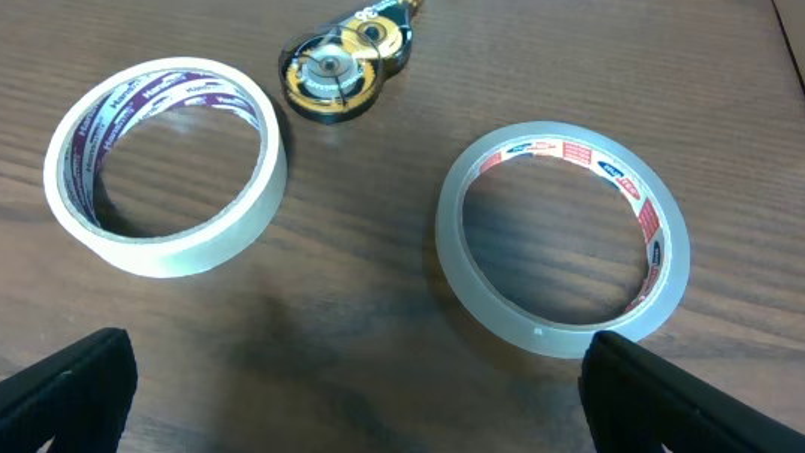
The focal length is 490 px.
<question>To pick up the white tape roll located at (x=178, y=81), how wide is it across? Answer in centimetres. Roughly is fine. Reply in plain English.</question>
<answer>The width of the white tape roll located at (x=178, y=81) is 9cm.</answer>
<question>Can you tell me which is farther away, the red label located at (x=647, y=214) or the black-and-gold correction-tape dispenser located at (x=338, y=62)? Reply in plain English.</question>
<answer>Comparing the red label located at (x=647, y=214) with the black-and-gold correction-tape dispenser located at (x=338, y=62), the object at greater depth is the black-and-gold correction-tape dispenser.</answer>
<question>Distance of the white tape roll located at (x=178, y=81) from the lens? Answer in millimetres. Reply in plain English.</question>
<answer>From where the picture was taken, the white tape roll located at (x=178, y=81) is about 213mm away.</answer>
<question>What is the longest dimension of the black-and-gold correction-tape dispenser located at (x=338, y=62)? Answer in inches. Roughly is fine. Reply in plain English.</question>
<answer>The longest side of the black-and-gold correction-tape dispenser located at (x=338, y=62) is approximately 3in.</answer>
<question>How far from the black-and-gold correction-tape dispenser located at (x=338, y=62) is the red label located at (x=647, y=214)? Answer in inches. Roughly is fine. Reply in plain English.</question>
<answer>The red label located at (x=647, y=214) and the black-and-gold correction-tape dispenser located at (x=338, y=62) sit about 6in from each other.</answer>
